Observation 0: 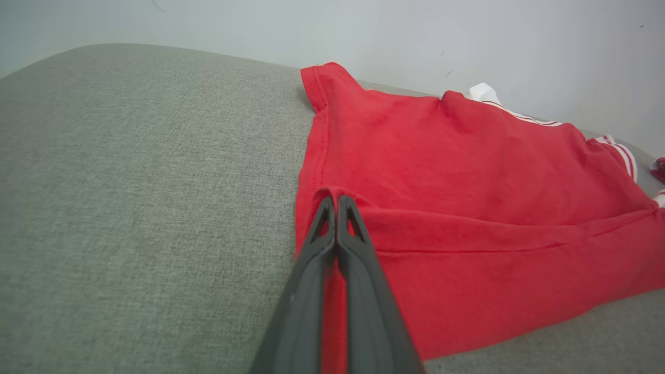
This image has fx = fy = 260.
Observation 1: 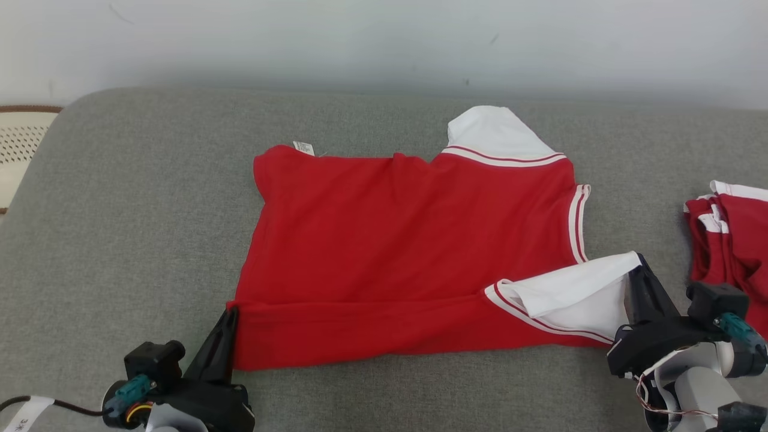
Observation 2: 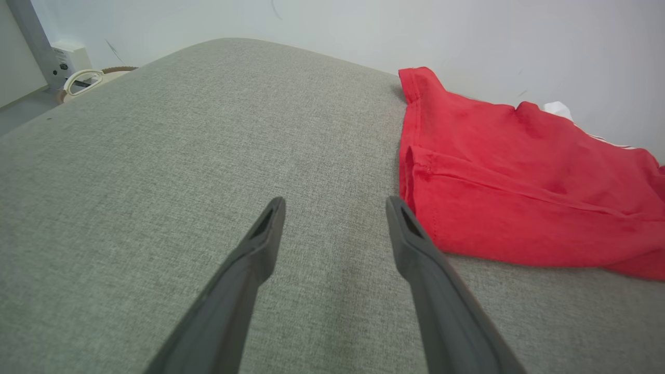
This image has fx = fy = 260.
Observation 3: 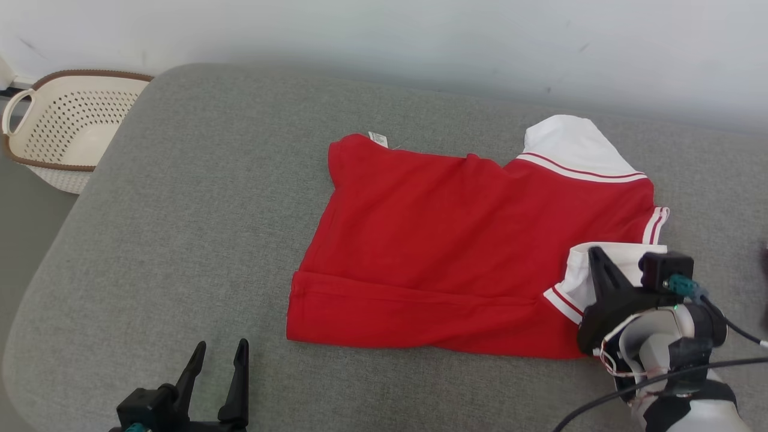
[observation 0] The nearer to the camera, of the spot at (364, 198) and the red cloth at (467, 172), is the spot at (364, 198).
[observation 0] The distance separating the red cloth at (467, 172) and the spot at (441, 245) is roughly 84 mm.
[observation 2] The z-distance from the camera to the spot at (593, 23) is 423 mm.
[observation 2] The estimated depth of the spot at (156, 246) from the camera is 136 mm.
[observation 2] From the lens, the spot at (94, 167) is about 162 mm away.
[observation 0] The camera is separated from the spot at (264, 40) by 457 mm.
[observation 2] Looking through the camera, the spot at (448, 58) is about 511 mm away.
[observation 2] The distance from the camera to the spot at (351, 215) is 165 mm.
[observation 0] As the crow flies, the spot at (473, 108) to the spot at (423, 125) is 78 mm.
